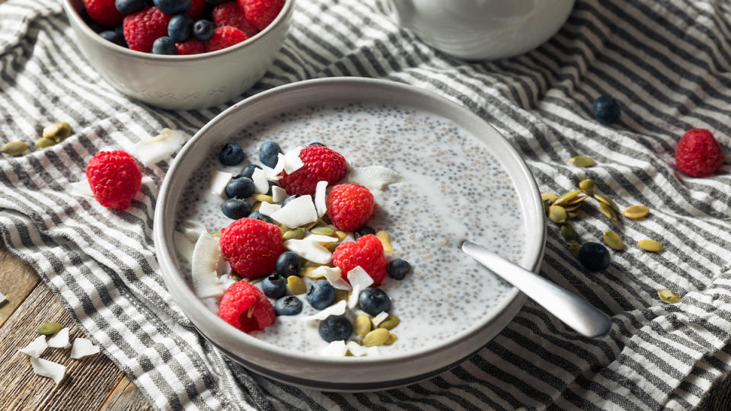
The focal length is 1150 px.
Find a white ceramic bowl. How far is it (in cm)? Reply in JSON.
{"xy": [315, 364], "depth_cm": 42.9}
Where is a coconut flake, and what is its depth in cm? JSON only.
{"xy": [297, 212], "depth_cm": 48.0}
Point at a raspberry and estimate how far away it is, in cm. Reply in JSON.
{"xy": [314, 170], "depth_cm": 49.2}
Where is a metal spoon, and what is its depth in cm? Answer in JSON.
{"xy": [545, 293], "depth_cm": 44.3}
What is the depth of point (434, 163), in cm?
50.9
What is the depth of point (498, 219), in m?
0.487
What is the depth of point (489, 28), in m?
0.581
